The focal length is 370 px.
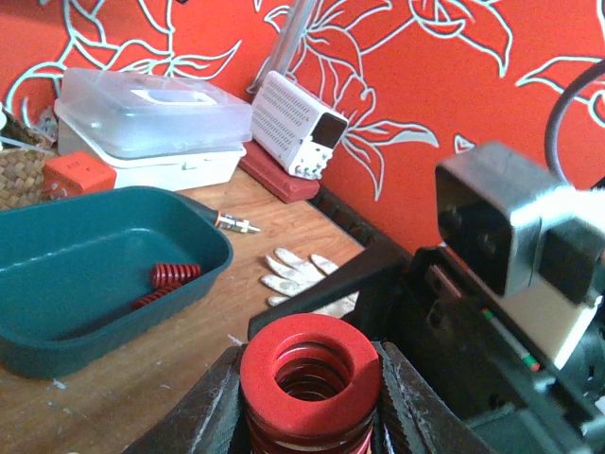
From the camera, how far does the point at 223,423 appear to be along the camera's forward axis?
2.46 inches

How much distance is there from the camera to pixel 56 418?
28.6cm

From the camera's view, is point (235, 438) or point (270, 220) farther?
point (270, 220)

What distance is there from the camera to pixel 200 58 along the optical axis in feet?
2.29

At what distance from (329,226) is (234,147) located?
24.3cm

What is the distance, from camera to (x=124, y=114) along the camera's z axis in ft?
1.48

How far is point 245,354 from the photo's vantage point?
83 millimetres

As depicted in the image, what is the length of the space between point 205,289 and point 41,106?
397 millimetres

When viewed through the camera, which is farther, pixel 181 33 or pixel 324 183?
pixel 324 183

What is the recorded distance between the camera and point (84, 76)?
478mm

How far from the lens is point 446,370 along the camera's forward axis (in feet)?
0.50

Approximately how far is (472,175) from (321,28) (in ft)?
2.59

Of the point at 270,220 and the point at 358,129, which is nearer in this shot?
the point at 270,220

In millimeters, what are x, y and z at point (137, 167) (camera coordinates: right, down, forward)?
(-231, -86, 495)

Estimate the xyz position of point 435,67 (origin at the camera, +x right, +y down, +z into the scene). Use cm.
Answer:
(23.5, -30.5, 68.1)

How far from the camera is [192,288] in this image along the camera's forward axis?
0.37 metres

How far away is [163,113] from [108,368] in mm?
325
